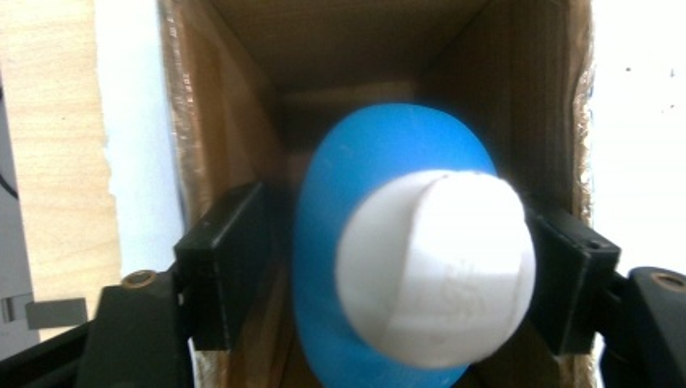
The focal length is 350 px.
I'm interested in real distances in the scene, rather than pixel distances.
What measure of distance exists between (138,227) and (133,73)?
0.360ft

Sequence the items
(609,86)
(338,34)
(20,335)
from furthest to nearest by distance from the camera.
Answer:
1. (20,335)
2. (609,86)
3. (338,34)

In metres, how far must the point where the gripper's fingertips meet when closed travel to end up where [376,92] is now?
0.145

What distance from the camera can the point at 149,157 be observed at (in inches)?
9.83

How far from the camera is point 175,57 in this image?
8.3 cm

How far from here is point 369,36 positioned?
0.488 ft

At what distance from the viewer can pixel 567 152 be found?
0.293ft

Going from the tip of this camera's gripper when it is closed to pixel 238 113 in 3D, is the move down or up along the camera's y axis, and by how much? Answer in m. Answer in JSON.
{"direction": "up", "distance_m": 0.036}

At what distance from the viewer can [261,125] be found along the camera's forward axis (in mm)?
162

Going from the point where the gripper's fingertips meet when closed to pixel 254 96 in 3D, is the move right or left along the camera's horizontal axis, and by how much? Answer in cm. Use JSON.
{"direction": "left", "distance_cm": 4.8}

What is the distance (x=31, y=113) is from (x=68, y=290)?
13.6 centimetres

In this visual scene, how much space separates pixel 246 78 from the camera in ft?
0.462

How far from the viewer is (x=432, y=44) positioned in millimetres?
165

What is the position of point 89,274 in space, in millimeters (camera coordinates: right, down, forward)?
(-194, 61, 267)

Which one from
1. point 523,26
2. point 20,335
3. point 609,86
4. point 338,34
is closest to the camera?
point 523,26

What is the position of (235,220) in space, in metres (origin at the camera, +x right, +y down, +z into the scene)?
(-0.024, 0.006, 0.077)

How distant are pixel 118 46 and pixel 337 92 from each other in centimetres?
15.9

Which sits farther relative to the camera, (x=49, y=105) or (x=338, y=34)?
(x=49, y=105)

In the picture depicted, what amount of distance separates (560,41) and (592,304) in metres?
0.064

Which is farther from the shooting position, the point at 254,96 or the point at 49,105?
the point at 49,105

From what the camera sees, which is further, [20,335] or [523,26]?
[20,335]

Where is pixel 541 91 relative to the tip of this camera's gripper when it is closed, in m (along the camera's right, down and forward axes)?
(0.046, -0.036, -0.016)

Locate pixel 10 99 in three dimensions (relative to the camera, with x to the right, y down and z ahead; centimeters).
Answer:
(-24.9, -7.1, 26.1)

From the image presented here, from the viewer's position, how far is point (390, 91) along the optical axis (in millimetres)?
236

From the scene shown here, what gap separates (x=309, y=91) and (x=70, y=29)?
187 millimetres

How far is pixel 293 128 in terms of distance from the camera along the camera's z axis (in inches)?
9.47
